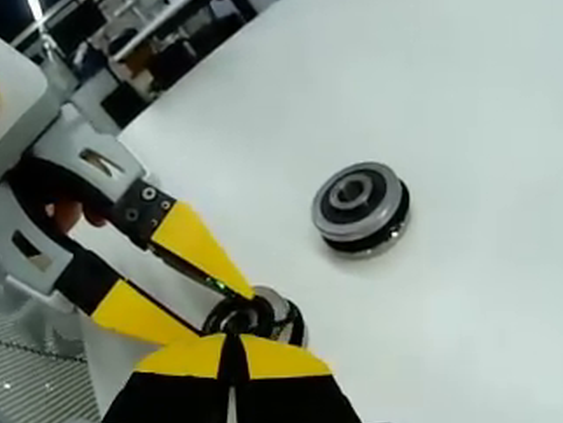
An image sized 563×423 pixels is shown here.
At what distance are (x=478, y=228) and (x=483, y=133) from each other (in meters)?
0.057

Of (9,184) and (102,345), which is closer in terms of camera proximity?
(9,184)

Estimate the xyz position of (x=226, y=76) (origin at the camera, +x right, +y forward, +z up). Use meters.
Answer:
(-0.070, 0.455, 0.176)

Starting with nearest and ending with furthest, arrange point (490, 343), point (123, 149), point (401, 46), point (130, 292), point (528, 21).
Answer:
point (490, 343)
point (130, 292)
point (123, 149)
point (528, 21)
point (401, 46)

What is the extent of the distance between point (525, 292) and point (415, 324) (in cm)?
4.2

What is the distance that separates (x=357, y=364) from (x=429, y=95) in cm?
16.2

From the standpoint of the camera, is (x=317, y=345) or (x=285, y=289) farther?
(x=285, y=289)

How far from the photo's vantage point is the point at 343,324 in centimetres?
14.1

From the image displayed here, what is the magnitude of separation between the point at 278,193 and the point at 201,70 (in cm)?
41.0

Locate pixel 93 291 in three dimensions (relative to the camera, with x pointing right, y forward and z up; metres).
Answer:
(-0.071, 0.128, -0.033)

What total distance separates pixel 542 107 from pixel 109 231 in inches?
13.40

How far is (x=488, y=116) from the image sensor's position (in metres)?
0.168

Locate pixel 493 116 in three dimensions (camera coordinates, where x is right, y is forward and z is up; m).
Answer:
(0.112, 0.166, 0.044)

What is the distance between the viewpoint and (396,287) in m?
0.139

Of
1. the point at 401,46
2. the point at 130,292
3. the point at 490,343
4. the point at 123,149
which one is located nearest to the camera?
the point at 490,343

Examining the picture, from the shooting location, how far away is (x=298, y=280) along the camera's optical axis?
0.552ft

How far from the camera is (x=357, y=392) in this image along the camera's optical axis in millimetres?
117

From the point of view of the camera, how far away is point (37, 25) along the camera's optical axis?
129.60 inches

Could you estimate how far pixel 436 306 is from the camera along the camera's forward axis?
125 millimetres

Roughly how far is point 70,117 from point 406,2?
330 mm

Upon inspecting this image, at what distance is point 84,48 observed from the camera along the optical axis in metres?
2.827

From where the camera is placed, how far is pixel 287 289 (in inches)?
6.60

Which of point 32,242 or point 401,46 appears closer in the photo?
point 32,242
